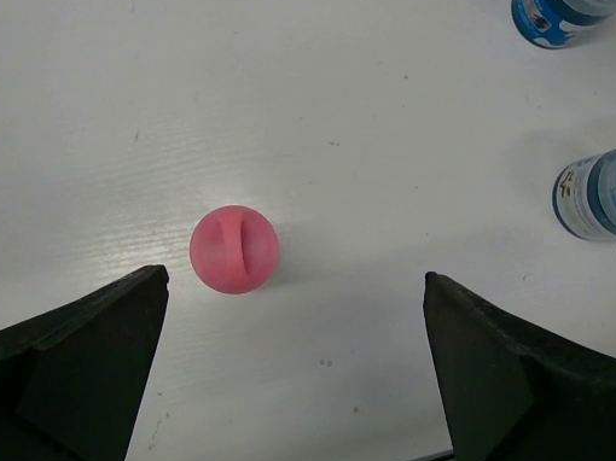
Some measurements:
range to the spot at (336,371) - 341 millimetres
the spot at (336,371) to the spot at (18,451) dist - 280 millimetres
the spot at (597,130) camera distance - 373 millimetres
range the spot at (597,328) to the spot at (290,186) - 261 millimetres
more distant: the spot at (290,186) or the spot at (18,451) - the spot at (290,186)
